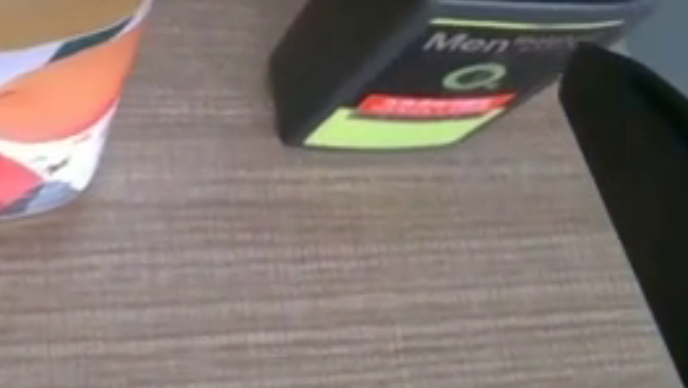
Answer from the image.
The depth at the surface at (280, 222) is 27.1 centimetres.
Measured from the camera, the surface at (222, 35) is 28.0 centimetres away.
The surface at (35, 384) lies at roughly 22.7 centimetres from the camera.
